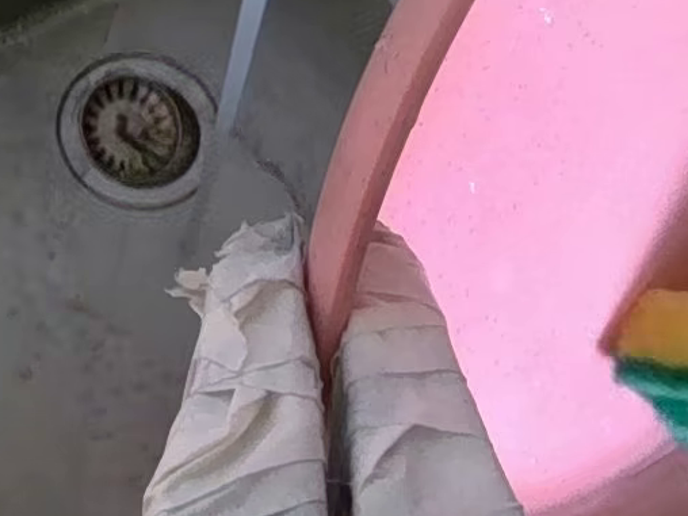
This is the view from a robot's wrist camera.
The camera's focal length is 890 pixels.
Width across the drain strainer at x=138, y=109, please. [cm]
around 9.7 cm
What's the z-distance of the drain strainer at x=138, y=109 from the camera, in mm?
around 611 mm
